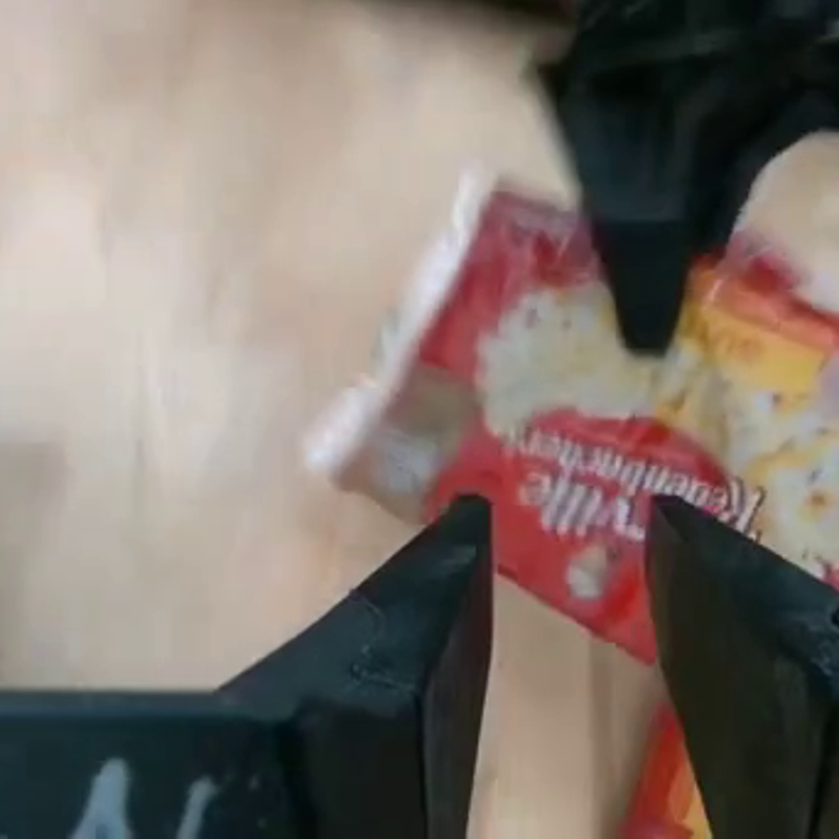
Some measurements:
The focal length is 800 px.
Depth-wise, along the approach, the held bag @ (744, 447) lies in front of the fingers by 0.086m.
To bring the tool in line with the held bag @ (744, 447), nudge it right.
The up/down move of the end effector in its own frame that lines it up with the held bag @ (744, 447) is 0.022m down.
